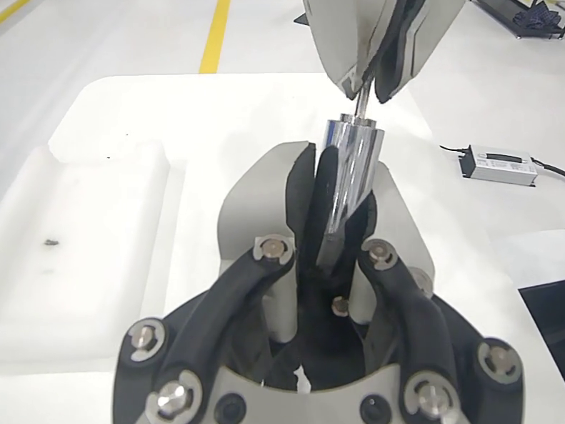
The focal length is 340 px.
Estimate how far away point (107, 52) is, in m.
2.026
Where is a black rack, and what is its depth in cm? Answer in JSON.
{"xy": [503, 8], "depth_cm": 265.1}
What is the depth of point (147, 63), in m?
1.934
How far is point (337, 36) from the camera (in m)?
0.085
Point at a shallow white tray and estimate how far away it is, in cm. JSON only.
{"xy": [49, 291], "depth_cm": 33.1}
